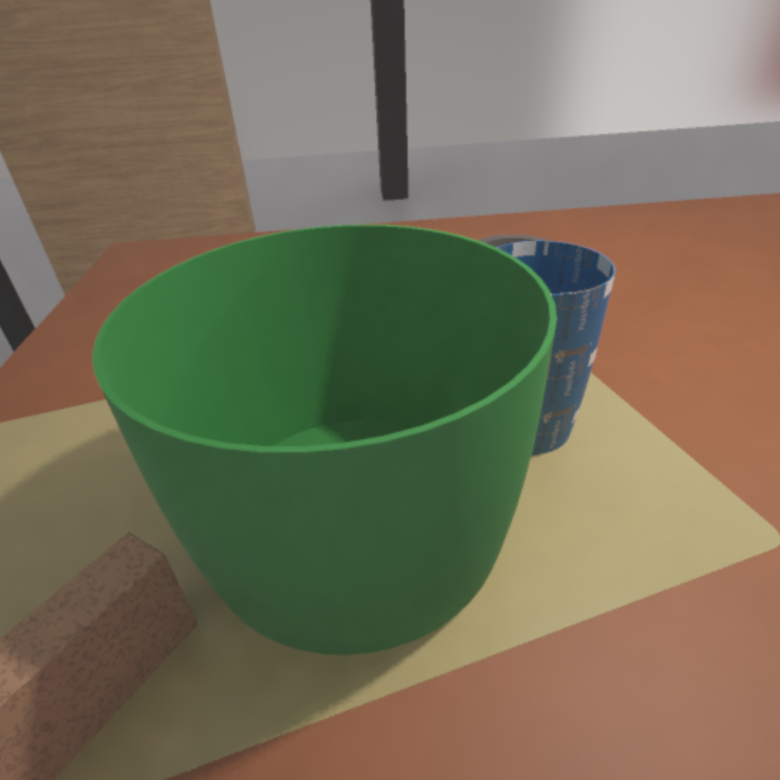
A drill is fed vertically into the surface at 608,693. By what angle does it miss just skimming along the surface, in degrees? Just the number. 90
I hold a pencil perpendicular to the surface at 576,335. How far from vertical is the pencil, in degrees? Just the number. 89
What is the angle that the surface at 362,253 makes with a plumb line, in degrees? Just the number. 0
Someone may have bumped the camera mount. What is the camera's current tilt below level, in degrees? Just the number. 36
